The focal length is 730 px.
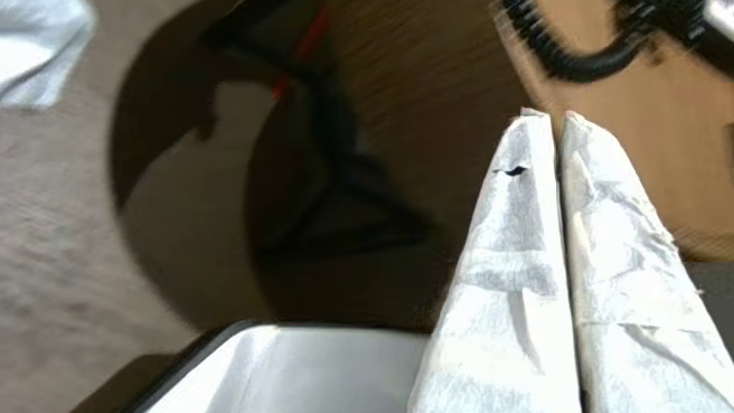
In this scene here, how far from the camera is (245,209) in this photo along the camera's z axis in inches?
39.91

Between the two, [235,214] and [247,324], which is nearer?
[247,324]

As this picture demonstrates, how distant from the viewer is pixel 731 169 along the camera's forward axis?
1.594 ft

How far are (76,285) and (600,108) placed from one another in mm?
678

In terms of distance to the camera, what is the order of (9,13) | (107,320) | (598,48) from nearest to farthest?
(9,13) < (598,48) < (107,320)

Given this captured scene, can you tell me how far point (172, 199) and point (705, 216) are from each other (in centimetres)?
68.4

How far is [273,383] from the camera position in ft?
2.191

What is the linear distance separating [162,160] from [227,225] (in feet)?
0.385

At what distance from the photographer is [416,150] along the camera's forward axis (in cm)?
48.3

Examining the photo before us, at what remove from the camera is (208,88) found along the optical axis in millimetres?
998

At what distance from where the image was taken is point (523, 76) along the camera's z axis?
0.380 m

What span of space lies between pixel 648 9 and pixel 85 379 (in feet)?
2.444

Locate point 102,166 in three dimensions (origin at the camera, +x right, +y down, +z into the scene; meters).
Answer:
(-0.306, -0.049, 0.915)

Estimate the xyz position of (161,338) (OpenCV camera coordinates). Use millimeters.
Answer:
(-244, 159, 943)

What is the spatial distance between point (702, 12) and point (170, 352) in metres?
0.747

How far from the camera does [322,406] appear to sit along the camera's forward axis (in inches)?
27.13

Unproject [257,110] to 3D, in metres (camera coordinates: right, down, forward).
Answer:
(-0.146, -0.134, 1.037)

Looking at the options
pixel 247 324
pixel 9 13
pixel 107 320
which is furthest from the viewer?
pixel 107 320

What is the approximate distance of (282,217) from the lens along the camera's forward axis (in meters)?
1.045

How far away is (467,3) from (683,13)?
142 mm

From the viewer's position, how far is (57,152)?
88.3 centimetres

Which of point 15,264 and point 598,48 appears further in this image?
point 15,264

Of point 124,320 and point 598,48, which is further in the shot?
point 124,320
